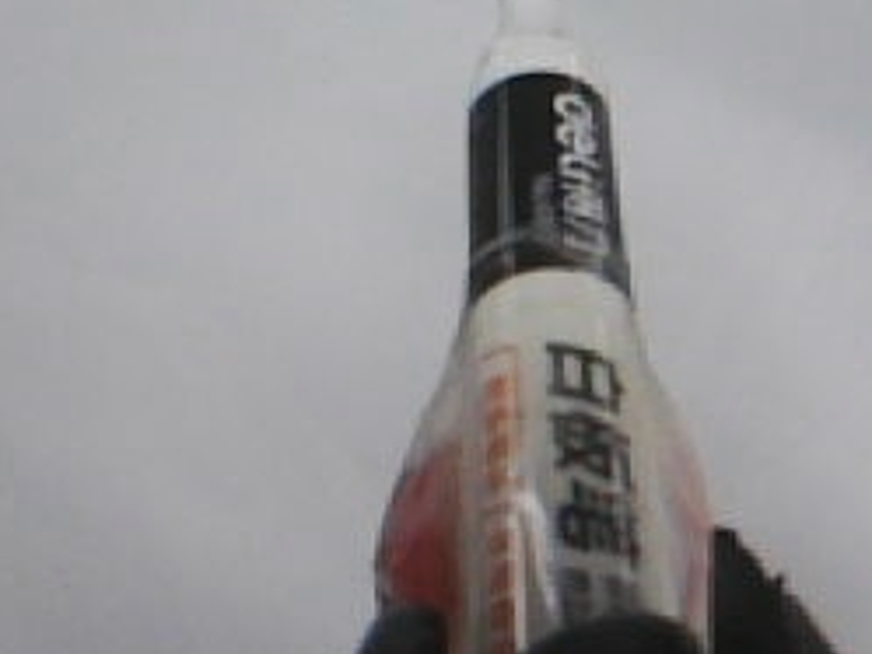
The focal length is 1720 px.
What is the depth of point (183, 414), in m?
0.388
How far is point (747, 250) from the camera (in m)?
0.299
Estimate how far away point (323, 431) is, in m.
0.368
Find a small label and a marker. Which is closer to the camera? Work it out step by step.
Small label: pixel (541, 141), depth: about 15.2 cm
Marker: pixel (548, 508), depth: about 12.0 cm
Depths: 12.0 < 15.2
Closer: marker
